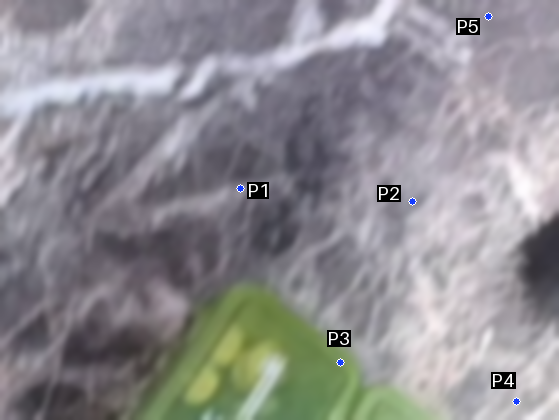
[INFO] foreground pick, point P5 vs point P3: Point P3.
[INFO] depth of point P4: 6 in.
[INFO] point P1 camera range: 6 in.
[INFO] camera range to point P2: 7 in.
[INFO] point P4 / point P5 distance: 4 in.
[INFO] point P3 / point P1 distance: 2 in.
